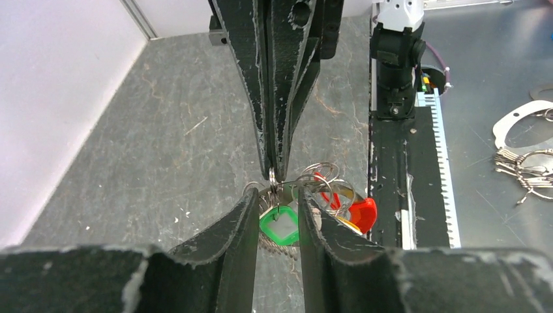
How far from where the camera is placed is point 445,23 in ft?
2.184

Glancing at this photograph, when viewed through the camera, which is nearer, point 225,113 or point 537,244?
point 537,244

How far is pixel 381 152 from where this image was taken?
51.7 cm

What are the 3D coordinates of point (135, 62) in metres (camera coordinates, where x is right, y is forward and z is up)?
(-0.457, 0.878, 0.299)

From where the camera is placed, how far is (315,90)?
63.8 centimetres

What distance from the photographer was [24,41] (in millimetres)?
621

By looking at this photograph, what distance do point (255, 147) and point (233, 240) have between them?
51.1 cm

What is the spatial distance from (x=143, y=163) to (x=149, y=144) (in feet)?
0.170

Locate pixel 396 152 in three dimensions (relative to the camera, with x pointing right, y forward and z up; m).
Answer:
(0.210, 0.510, 0.008)

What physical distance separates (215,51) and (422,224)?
2.257 feet

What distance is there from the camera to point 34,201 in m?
0.636

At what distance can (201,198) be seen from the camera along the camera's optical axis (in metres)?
0.552

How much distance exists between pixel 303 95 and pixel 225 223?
3.82 inches

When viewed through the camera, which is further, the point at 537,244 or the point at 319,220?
the point at 537,244

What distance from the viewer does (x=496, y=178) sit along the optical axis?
1.459 feet

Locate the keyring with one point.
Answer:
[319, 175]

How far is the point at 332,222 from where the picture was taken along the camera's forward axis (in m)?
0.098

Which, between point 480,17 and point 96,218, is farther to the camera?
point 480,17
